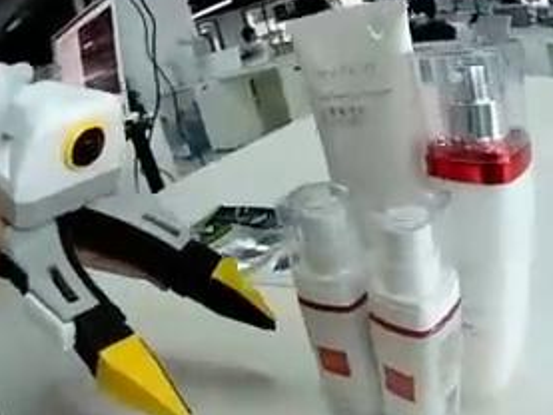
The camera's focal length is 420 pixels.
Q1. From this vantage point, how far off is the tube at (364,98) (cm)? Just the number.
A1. 17.2

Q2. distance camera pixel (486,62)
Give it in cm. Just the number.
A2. 12.7

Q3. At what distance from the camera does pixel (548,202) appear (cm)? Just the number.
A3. 34.0

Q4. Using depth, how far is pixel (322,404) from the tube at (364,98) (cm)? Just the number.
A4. 16.0

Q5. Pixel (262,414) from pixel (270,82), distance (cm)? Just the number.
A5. 384.0

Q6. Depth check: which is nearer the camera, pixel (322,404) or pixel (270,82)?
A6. pixel (322,404)

